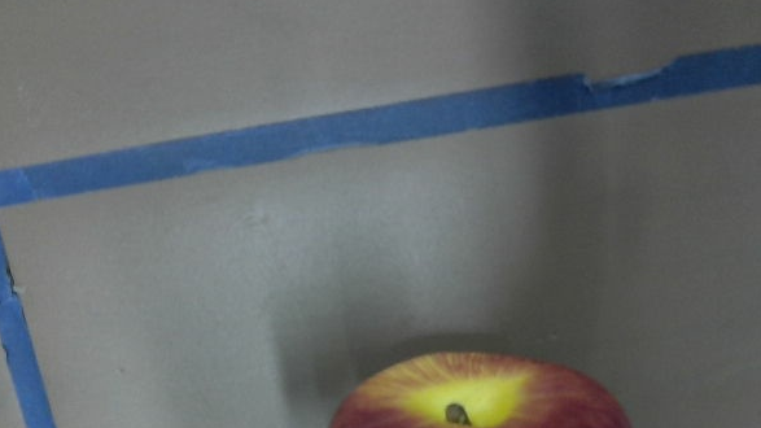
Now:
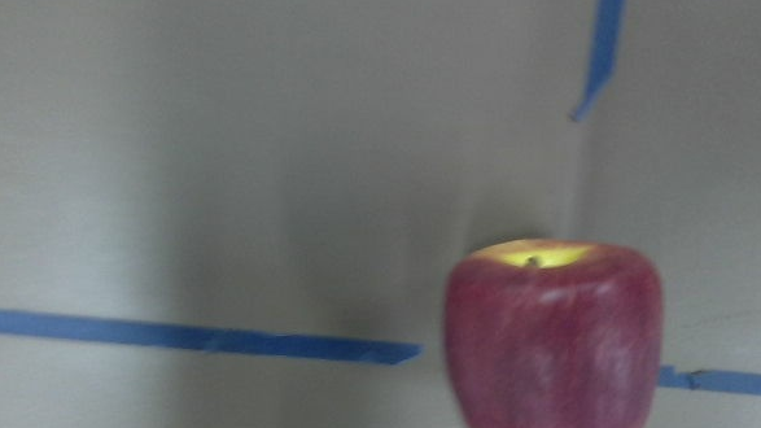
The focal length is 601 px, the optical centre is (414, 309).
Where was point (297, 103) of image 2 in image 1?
out of view
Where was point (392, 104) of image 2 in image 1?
out of view
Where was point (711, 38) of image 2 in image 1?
out of view
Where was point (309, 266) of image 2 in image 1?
out of view
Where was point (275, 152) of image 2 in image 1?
out of view
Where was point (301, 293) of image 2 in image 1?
out of view
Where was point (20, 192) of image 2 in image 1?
out of view
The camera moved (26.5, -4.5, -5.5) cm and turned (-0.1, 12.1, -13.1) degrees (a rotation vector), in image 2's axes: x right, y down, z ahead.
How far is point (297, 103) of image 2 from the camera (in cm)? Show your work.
In image 1: out of view, so can't triangulate
Estimated depth ≈ 22.0 cm
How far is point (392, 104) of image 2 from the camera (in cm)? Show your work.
In image 1: out of view, so can't triangulate
Estimated depth ≈ 22.3 cm
